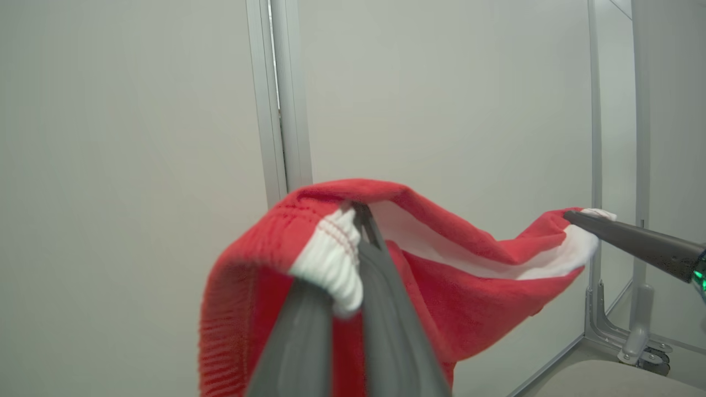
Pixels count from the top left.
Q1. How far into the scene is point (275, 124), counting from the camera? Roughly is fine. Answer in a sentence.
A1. Point (275, 124) sits 37 cm from the camera.

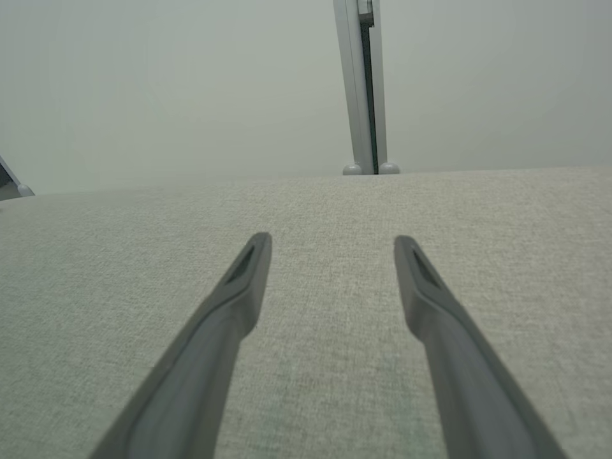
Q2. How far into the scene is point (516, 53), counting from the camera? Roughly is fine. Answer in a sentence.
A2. Point (516, 53) sits 42 cm from the camera.

